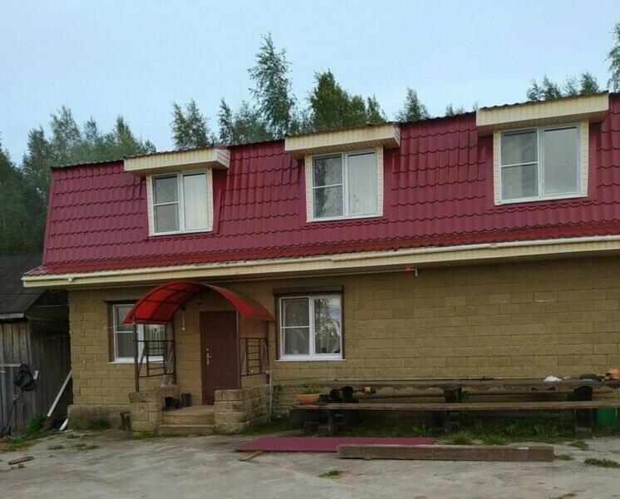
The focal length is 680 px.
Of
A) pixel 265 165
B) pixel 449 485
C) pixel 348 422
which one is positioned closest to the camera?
pixel 449 485

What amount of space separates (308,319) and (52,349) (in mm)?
6732

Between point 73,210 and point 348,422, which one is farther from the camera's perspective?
point 73,210

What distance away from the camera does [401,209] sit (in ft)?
41.9

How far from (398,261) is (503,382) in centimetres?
273

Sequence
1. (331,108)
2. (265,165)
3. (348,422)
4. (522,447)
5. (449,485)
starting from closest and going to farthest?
(449,485) → (522,447) → (348,422) → (265,165) → (331,108)

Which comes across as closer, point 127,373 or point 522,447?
point 522,447

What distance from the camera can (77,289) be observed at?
1498cm

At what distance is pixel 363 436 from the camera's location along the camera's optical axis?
11.2m

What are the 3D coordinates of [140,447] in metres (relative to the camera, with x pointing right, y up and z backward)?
(-2.91, -3.40, -11.80)

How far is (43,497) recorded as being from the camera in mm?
8508

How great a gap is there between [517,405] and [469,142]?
5.03 metres

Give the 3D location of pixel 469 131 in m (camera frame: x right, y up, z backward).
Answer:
(2.98, 2.19, -12.77)

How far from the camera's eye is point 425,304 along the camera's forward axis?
41.4ft

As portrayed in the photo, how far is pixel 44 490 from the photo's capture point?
898 cm

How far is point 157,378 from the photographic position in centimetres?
1452

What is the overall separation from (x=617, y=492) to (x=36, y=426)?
12482 mm

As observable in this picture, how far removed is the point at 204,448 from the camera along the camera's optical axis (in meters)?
11.1

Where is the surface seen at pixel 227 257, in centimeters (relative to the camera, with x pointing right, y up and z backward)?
(-164, -16, -1355)

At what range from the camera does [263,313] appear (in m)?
13.3

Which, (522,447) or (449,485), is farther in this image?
(522,447)

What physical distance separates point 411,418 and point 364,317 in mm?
2054

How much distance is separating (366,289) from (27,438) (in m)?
7.61
